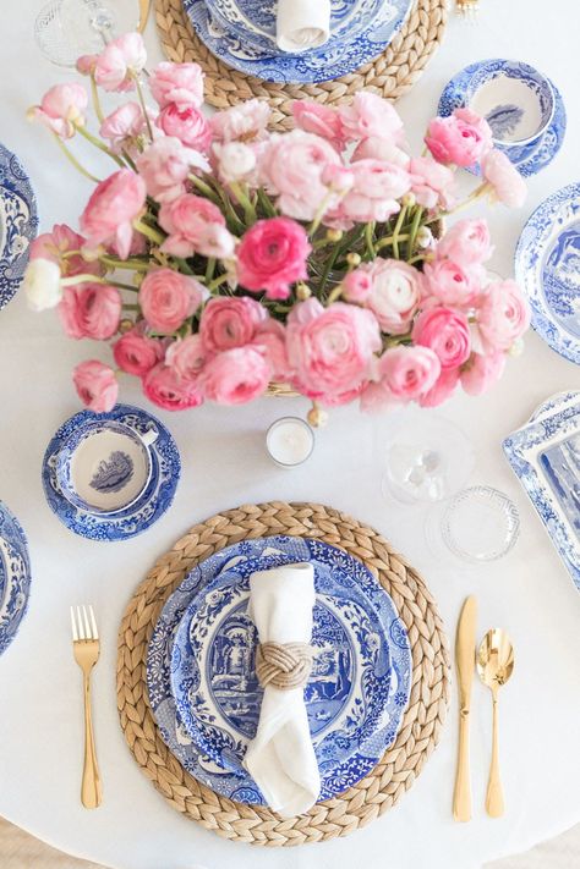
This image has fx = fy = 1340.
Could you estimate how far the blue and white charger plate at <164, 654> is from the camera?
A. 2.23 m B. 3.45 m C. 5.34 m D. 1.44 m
D
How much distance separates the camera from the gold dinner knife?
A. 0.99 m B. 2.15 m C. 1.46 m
C
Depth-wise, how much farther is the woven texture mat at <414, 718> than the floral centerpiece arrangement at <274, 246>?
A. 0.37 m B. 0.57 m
A
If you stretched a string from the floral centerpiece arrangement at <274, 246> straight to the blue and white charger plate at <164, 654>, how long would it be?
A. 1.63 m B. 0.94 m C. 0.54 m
C
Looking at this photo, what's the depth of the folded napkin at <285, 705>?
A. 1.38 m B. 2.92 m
A
